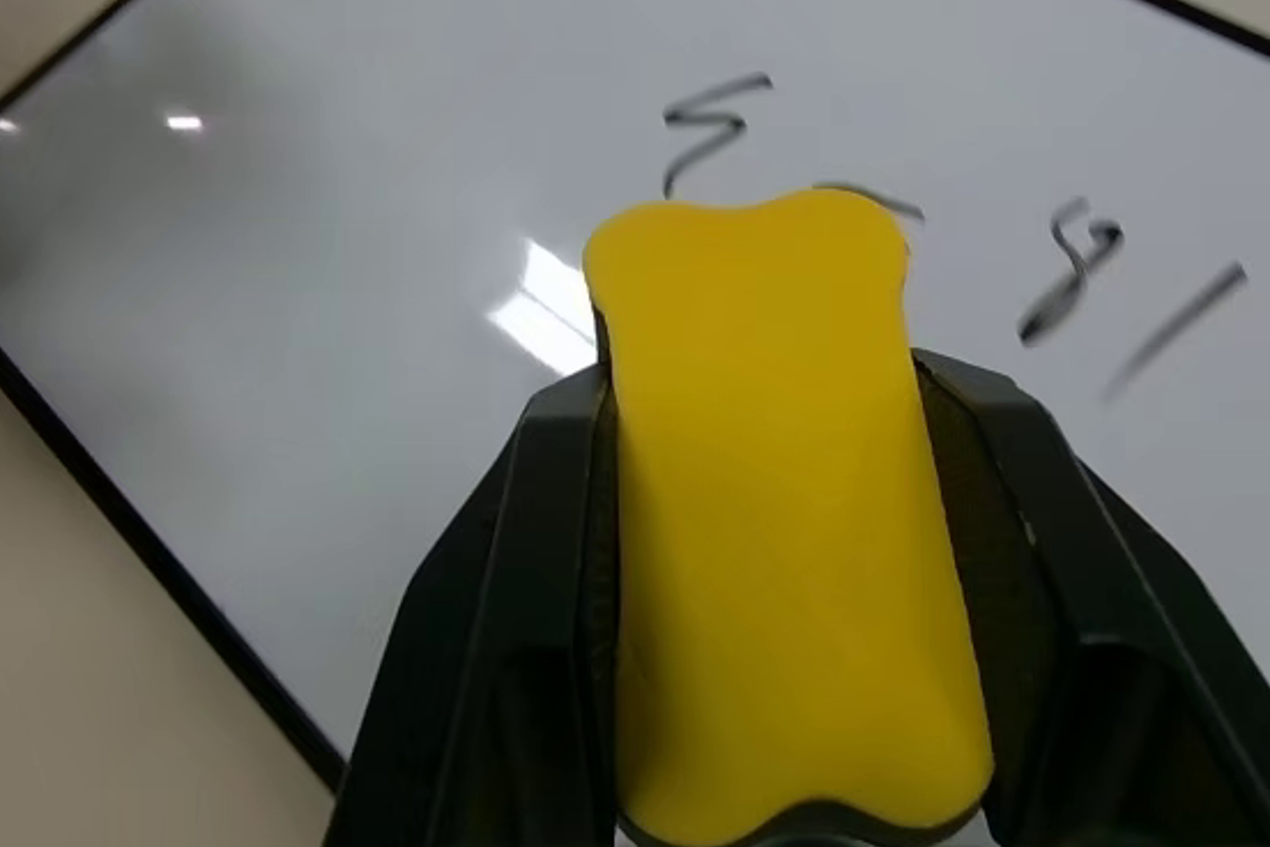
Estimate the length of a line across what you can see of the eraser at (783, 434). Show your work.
Physical size ≈ 6.0 cm
Edges: (769, 201), (807, 803)
Size in pixels = sqrt((807 - 769)^2 + (803 - 201)^2) = 603 px
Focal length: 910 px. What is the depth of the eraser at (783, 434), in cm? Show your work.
Depth = focal length * physical size / size in pixels = 910 * 6.0 / 603 = 9.1 cm
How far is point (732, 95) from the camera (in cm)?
19.0
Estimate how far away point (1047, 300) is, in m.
0.16
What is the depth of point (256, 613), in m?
0.15
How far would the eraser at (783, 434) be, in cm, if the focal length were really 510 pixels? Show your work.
Depth = focal length * physical size / size in pixels = 510 * 6.0 / 603 = 5.1 cm
